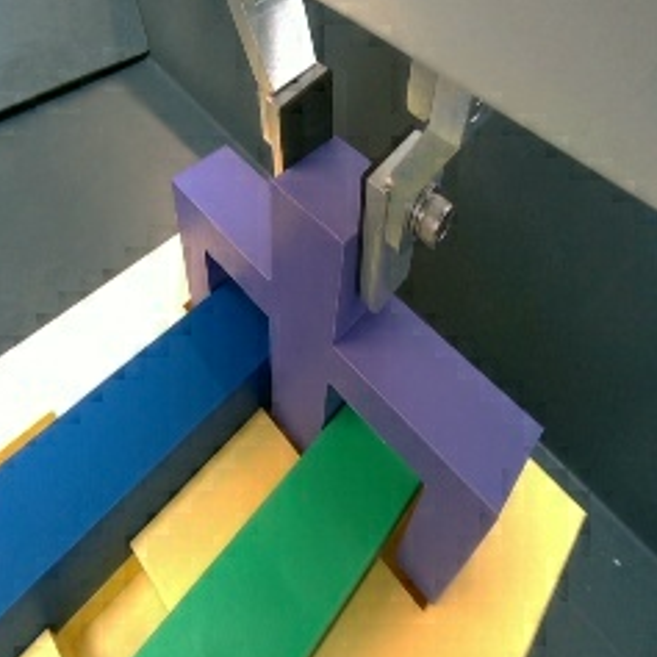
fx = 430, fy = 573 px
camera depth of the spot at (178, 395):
172 millimetres
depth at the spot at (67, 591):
152 millimetres
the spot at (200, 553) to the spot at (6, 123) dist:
356 millimetres
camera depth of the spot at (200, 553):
169 millimetres
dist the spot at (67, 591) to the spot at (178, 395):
65 millimetres
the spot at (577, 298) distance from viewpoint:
244 millimetres
